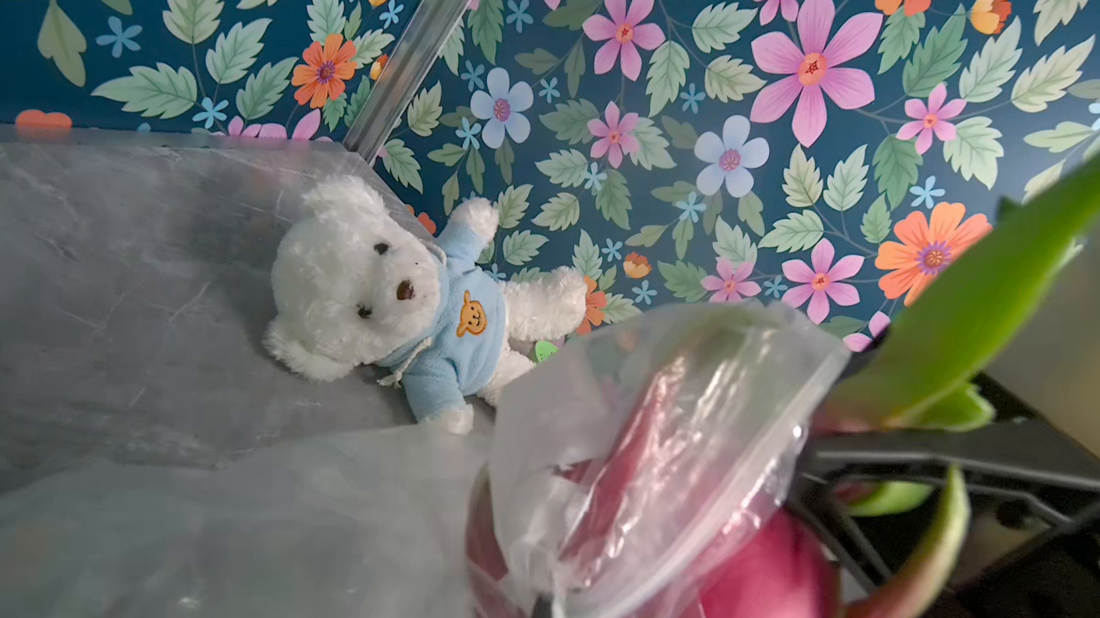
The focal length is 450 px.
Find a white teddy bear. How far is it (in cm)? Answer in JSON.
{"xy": [385, 297], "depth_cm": 32.8}
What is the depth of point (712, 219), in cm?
59.0
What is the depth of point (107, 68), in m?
0.34
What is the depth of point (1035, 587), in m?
0.11
